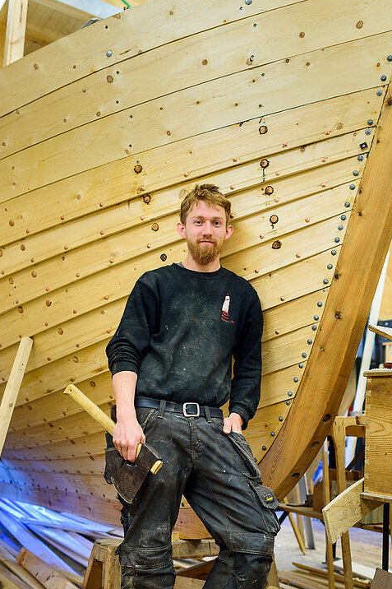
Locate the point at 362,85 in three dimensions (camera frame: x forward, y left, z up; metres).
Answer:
(1.92, -0.50, 0.63)

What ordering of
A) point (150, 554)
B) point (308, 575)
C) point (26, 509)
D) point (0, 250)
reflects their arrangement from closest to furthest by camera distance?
1. point (150, 554)
2. point (0, 250)
3. point (308, 575)
4. point (26, 509)

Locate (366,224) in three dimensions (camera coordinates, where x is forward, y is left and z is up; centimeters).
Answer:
(193, -52, 21)

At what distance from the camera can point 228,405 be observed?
2203 millimetres

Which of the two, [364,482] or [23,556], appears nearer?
[364,482]

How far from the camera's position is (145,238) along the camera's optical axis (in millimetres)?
2209

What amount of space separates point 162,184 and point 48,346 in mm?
842

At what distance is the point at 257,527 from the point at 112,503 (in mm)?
1258

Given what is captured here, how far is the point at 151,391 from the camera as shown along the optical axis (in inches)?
71.7

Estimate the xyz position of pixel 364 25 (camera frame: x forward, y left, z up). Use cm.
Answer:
(193, -51, 80)

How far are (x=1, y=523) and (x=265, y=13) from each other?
11.0ft

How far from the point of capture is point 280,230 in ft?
6.64

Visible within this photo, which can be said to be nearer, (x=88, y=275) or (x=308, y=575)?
(x=88, y=275)

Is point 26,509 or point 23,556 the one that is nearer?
point 23,556

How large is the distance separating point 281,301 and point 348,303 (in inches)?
8.4

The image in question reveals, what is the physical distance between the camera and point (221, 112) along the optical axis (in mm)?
2096

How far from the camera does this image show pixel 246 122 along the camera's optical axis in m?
2.06

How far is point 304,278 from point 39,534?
8.57 feet

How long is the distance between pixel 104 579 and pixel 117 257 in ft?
4.02

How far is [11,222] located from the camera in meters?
2.59

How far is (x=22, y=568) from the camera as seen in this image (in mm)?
2885

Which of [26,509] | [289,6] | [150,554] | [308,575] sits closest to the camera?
[150,554]

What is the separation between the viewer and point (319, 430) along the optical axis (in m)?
2.04
